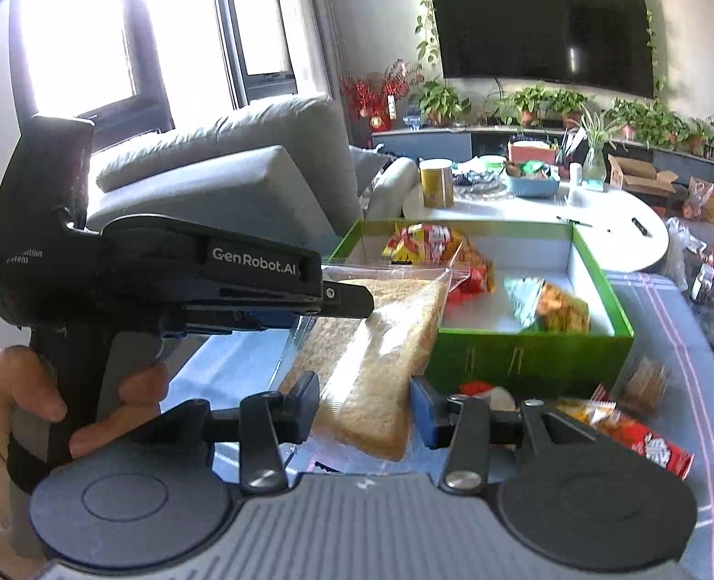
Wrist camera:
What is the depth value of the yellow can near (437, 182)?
The depth is 29.8 inches.
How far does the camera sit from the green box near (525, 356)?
Close to 8.0 inches.
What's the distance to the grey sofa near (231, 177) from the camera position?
That's 15.5 inches.
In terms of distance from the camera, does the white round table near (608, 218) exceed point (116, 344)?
yes
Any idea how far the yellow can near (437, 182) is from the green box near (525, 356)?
approx 24.9 inches
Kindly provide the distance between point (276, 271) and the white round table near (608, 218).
They're about 32.7 inches apart.
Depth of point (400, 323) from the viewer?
Roughly 5.6 inches.
